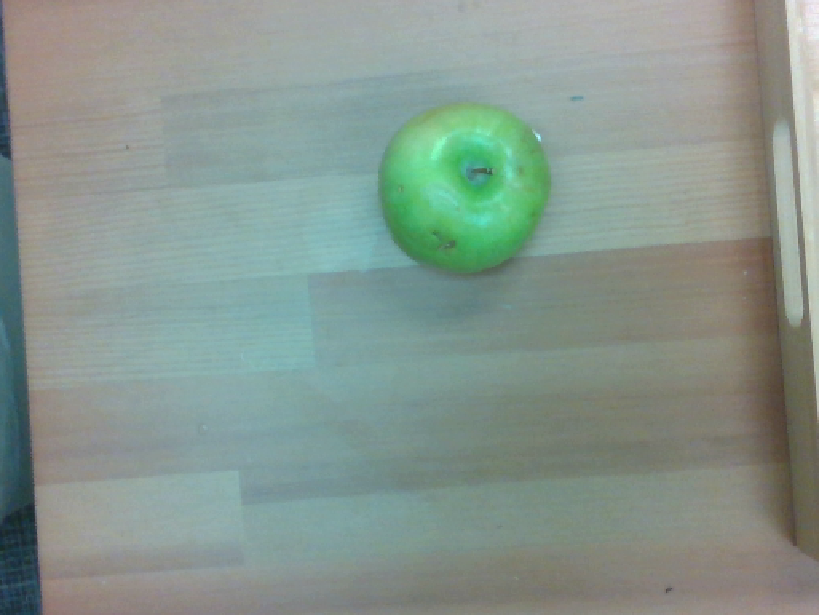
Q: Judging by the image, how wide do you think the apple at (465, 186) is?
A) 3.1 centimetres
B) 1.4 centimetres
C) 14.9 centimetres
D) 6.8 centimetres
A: D
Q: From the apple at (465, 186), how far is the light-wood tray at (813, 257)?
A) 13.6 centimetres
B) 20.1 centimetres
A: A
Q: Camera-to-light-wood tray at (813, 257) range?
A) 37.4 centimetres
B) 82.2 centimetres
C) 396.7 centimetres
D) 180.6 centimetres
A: A
